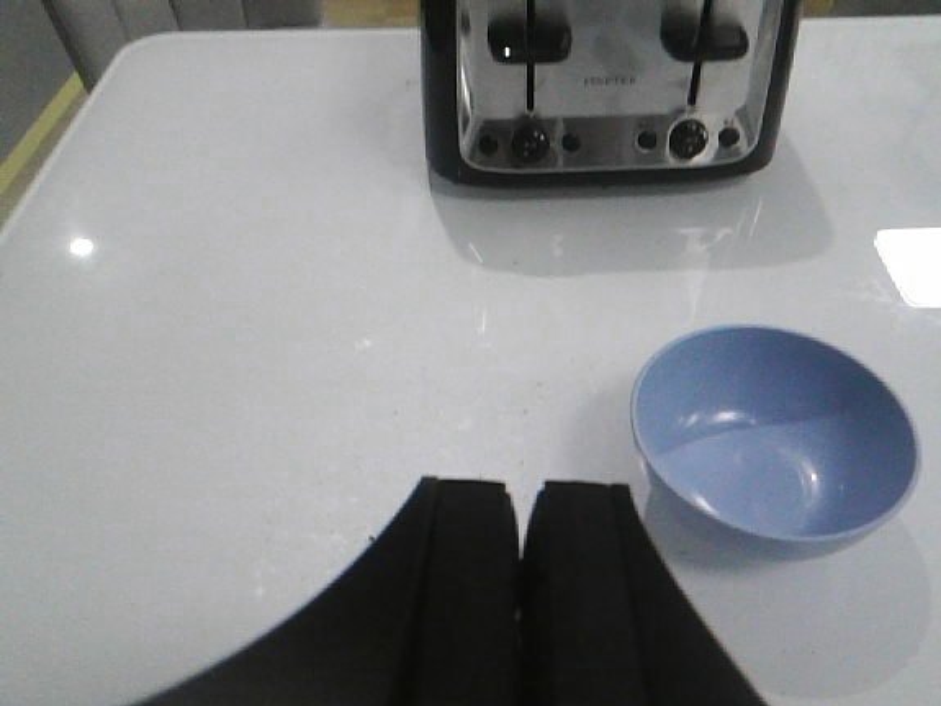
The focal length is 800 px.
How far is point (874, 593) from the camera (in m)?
0.385
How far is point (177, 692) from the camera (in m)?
0.067
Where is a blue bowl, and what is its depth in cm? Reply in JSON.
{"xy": [761, 425], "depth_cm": 44.8}
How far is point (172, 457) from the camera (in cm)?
44.2
